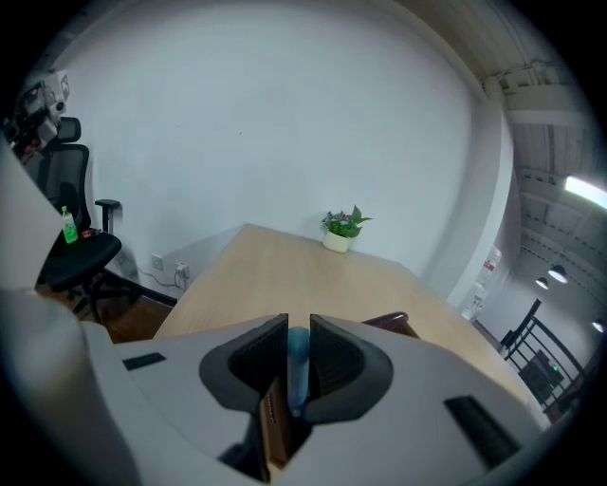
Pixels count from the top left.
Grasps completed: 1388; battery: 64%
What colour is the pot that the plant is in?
Creamy white

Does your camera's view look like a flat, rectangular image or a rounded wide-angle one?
It looks like a rounded wide-angle view, with dark corners and curved lines.

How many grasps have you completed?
I have completed 1388 grasps.

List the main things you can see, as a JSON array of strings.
["potted plant", "wooden table", "black office chair", "green bottle", "white wall", "ceiling lights", "black railing", "gripper"]

Which has more distance from the camera: the point at 374,197 or the point @ 297,362? Return JSON.
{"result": "point at 374,197"}

